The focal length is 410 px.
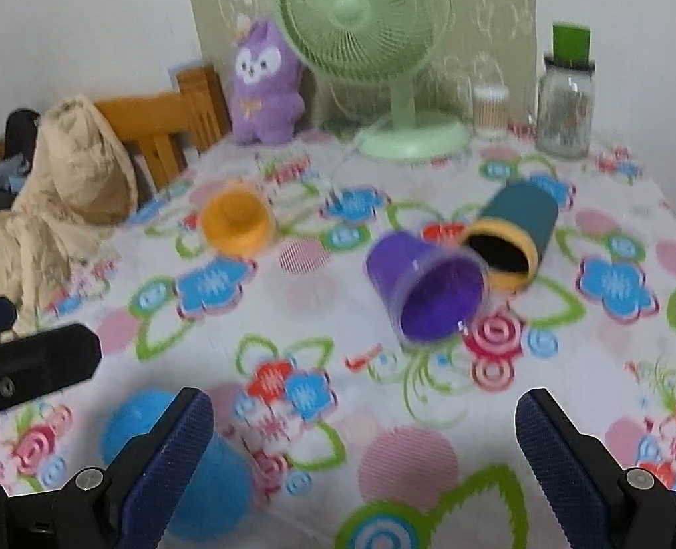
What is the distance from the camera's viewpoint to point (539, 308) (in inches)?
11.56

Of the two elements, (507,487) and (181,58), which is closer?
(507,487)

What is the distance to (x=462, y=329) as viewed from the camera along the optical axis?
0.943ft

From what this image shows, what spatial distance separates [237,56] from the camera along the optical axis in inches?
23.86

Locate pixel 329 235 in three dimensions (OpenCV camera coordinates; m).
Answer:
(-0.009, -0.040, 0.414)

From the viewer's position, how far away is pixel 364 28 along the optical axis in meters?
0.395

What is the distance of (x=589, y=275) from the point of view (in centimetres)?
31.0

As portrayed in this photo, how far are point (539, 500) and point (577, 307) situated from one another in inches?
6.48

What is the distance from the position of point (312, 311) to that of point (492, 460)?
0.182m

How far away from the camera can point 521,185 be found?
34.1cm

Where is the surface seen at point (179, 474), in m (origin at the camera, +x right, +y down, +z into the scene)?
(-0.040, 0.050, 0.088)

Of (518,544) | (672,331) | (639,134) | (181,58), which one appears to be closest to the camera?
(518,544)

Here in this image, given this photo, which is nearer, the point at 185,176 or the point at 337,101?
the point at 185,176

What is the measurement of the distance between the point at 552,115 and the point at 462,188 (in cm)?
18.0

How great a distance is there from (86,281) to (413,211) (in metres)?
0.387

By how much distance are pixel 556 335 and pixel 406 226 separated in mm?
189

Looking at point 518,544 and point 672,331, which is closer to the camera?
point 518,544

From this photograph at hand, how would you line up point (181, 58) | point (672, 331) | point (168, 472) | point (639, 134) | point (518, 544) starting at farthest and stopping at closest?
1. point (181, 58)
2. point (639, 134)
3. point (672, 331)
4. point (518, 544)
5. point (168, 472)

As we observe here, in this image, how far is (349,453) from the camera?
0.757 ft

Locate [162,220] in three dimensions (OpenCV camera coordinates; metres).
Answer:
(-0.234, -0.072, 0.506)

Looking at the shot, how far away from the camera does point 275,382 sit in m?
0.281

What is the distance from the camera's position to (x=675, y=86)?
17.88 inches

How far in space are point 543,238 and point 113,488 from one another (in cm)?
32.9
